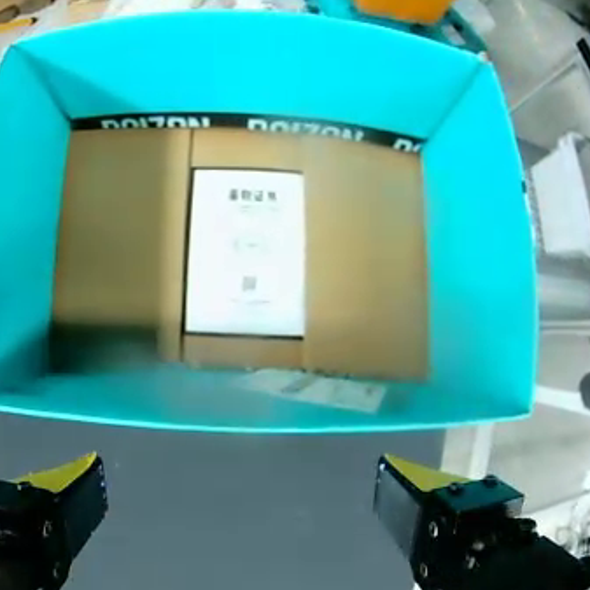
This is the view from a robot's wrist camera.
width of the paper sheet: 4in
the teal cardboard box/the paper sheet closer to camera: the teal cardboard box
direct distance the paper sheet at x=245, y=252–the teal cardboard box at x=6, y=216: 9in
